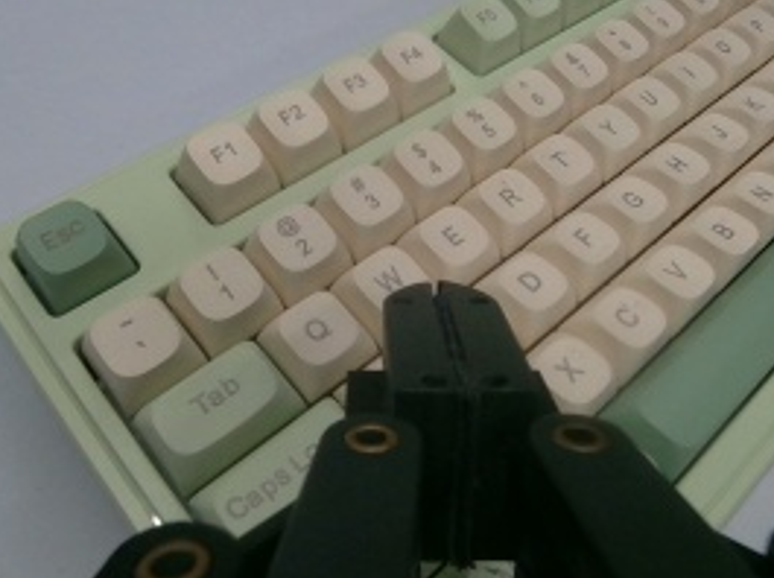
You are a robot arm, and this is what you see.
[request] Give your best guess for how wide the green Esc key @ (74,258) is.
[reply] 0.019 meters.
[request] How far does the camera sit from the green Esc key @ (74,258)?
[reply] 0.124 meters.
[request] need distance the green Esc key @ (74,258) to the long green space bar @ (684,395)
[reply] 0.123 meters.
[request] distance camera the long green space bar @ (684,395)
[reply] 0.125 meters.
